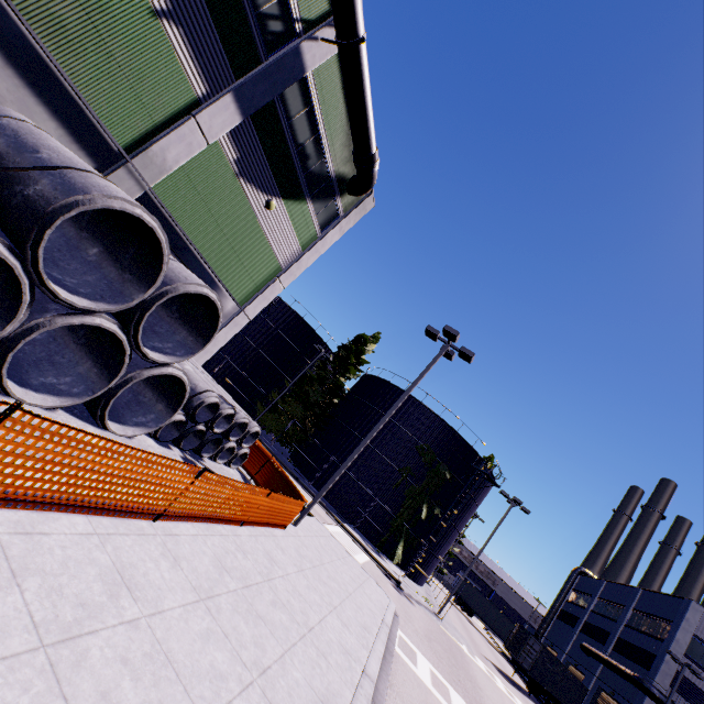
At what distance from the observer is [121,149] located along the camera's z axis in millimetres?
10227

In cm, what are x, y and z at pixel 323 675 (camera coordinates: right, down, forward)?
(-48, 553, 601)

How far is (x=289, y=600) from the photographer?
24.5 feet

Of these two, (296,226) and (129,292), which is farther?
(296,226)

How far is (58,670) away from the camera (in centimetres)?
287

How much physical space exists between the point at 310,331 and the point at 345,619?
34.2 m

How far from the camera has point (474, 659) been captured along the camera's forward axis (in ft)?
74.4

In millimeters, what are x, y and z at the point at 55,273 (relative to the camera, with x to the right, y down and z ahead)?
(-5356, -1421, 6359)

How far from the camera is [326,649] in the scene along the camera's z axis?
22.6 ft

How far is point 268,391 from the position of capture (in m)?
40.1

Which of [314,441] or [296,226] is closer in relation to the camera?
[296,226]

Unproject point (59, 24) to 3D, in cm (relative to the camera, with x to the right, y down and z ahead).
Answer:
(-684, -767, 825)

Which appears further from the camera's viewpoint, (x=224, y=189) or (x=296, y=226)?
(x=296, y=226)

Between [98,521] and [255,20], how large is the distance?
14353mm

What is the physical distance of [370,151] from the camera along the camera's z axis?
15.9 metres

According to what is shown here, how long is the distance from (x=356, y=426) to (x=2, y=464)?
103 feet

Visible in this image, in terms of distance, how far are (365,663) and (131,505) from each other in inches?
252

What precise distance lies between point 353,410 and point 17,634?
3298 centimetres

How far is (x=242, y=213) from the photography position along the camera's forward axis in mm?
14742

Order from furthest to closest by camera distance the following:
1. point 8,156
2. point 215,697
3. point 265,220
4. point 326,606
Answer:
point 265,220 → point 326,606 → point 8,156 → point 215,697

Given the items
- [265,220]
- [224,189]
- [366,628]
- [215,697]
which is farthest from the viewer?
[265,220]

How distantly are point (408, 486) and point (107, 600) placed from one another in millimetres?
29287

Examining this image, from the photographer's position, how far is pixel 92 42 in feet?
28.9
